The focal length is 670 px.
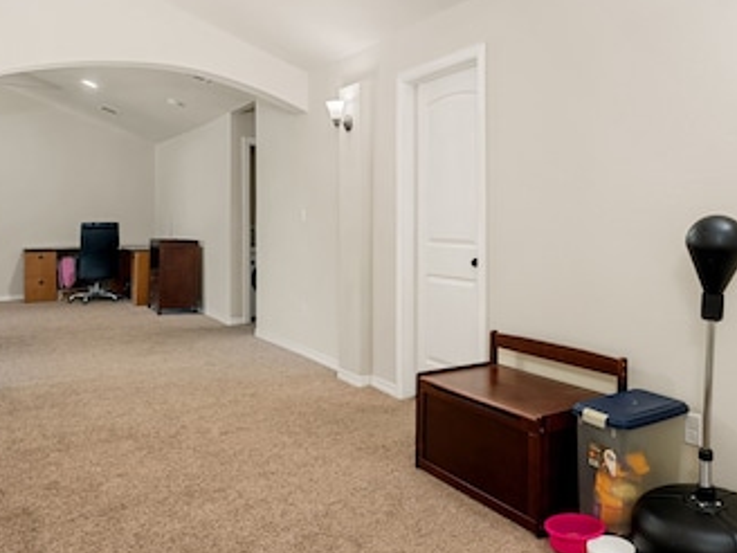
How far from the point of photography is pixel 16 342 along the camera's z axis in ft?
22.9

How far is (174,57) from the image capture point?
5375 millimetres

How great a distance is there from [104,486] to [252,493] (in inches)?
26.9

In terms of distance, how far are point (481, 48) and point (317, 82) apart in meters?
2.25

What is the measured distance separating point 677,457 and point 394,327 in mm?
2239

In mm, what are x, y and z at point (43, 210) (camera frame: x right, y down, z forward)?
(-4824, -1032, 10630)

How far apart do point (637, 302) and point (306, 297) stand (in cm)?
374

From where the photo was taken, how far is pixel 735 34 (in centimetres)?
222

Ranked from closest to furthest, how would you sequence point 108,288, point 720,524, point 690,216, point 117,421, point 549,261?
point 720,524 → point 690,216 → point 549,261 → point 117,421 → point 108,288

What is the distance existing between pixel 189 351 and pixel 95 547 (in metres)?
3.86

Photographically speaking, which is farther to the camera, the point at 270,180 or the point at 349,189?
the point at 270,180

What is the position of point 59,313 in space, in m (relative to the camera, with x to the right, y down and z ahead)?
(-3.87, 0.44, 9.04)

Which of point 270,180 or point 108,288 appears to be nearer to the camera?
point 270,180

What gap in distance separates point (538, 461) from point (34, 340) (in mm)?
6003

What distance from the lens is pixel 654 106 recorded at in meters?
2.54

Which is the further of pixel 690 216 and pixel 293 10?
pixel 293 10

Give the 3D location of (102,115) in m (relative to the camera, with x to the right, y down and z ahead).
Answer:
(-4.05, -2.50, 10.69)

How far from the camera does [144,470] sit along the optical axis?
3.37 metres

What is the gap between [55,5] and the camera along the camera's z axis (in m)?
4.95

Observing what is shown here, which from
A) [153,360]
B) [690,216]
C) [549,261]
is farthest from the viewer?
[153,360]

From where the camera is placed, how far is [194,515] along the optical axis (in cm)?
283

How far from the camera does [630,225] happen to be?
2681 millimetres

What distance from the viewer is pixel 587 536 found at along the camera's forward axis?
238 cm
